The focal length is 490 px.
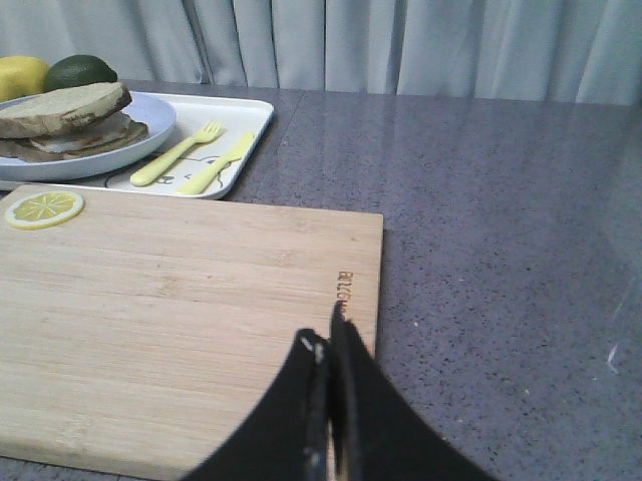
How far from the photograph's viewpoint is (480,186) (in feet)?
1.645

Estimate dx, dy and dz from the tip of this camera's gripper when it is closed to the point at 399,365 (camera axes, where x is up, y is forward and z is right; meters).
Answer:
(-0.052, 0.188, 0.047)

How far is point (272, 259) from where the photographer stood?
0.366 metres

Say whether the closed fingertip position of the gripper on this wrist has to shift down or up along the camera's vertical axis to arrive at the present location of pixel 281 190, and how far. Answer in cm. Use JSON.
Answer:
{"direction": "up", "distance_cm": 7.0}

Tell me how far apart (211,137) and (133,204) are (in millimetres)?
173

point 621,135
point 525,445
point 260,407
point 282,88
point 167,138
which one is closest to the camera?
point 260,407

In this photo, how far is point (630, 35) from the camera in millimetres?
654

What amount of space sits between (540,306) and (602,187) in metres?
0.220

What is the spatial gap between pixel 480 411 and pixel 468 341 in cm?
5.4

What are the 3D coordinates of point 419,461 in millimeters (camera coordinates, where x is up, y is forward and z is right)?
(-30, 64, 13)

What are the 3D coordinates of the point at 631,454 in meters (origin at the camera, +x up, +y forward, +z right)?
(-0.117, 0.257, 0.162)

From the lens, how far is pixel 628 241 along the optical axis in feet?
1.385

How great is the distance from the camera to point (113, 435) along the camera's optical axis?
0.246 metres

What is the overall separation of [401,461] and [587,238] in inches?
16.60

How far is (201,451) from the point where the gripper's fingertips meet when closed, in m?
0.155

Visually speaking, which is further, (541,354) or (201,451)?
(541,354)

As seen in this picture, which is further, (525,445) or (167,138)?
(167,138)

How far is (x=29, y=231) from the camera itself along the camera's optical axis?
391mm

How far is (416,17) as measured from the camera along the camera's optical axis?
0.676 metres

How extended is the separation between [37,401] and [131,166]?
0.304 m

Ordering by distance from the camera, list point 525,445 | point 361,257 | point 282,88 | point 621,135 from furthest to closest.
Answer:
point 282,88 → point 621,135 → point 361,257 → point 525,445

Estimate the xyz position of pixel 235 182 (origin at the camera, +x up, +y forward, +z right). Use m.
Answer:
(0.047, 0.501, -0.084)

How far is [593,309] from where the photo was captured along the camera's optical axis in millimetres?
350

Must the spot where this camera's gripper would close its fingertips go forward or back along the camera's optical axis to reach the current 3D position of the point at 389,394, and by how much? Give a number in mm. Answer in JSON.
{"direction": "back", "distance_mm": 34}

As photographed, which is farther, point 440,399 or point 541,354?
point 541,354

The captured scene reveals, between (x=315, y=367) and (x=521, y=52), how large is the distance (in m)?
0.714

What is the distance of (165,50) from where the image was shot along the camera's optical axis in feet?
2.517
